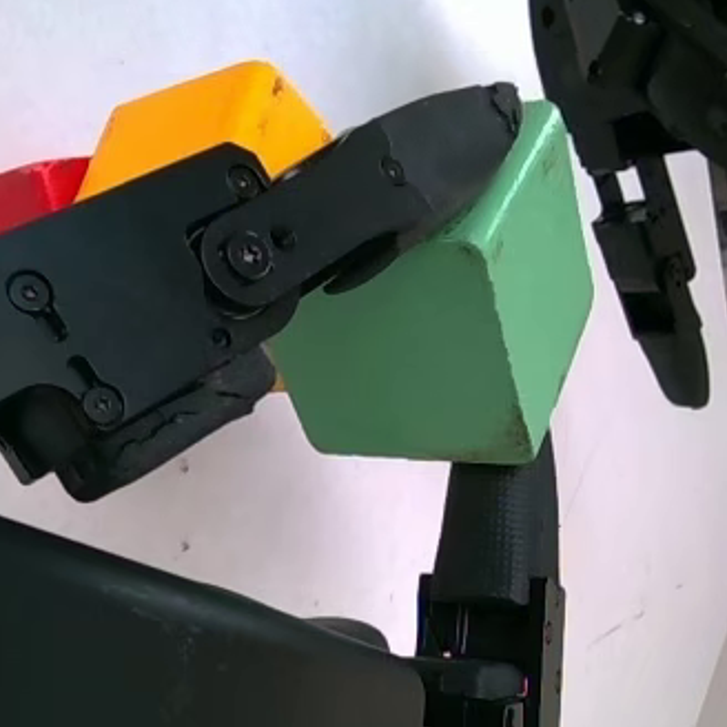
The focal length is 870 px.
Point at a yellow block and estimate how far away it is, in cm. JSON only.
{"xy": [244, 105], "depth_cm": 16.5}
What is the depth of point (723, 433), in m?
0.80
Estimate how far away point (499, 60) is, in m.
0.47
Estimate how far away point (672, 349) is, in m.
0.34
